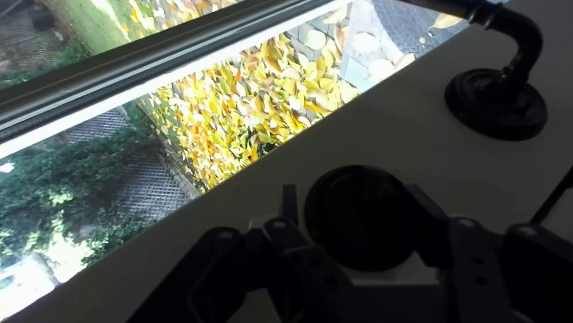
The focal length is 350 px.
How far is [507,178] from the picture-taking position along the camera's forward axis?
21.7 cm

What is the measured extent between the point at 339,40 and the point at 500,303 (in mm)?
2442

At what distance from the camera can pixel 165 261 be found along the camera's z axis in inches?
6.74

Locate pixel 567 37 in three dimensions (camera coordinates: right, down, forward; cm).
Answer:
(27.3, -12.1, 33.6)

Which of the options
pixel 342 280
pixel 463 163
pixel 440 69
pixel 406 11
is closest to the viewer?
pixel 342 280

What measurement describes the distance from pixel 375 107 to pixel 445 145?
0.180 feet

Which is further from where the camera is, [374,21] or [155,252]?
[374,21]

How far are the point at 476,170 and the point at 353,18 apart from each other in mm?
2152

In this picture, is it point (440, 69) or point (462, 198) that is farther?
point (440, 69)

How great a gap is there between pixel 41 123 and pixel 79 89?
0.117 feet

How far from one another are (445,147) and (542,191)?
6.0 centimetres

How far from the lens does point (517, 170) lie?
0.222m

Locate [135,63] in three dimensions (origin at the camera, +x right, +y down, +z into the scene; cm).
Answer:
(-12.0, -7.8, 27.5)

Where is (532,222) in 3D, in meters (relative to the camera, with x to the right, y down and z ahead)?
(0.141, 0.035, 0.197)

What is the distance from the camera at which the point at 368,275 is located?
6.81 inches

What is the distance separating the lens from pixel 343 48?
92.40 inches

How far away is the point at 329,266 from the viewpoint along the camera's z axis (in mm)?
94

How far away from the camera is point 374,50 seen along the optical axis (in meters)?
2.133

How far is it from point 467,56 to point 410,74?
6.3cm

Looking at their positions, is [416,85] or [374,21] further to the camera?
[374,21]

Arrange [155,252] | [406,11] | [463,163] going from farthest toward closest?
[406,11] → [463,163] → [155,252]

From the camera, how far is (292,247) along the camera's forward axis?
106mm

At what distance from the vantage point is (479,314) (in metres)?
0.074
